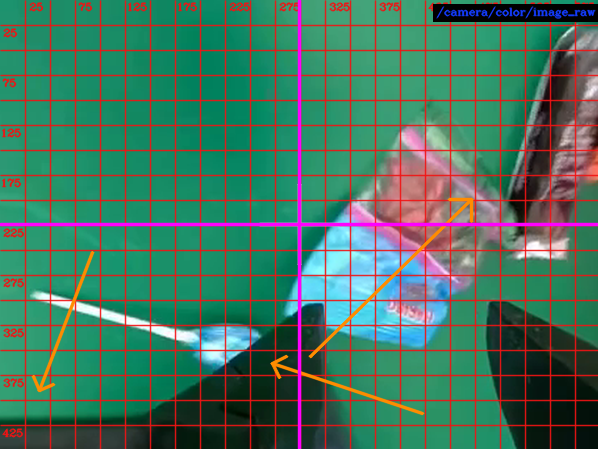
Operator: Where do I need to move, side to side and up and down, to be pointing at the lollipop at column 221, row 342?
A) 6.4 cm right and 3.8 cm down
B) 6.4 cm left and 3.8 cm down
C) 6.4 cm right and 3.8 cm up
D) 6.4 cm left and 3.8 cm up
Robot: B
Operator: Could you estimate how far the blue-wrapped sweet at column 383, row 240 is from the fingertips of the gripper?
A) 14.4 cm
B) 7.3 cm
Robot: B
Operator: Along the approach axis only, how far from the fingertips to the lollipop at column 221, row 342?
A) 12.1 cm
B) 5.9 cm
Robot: B
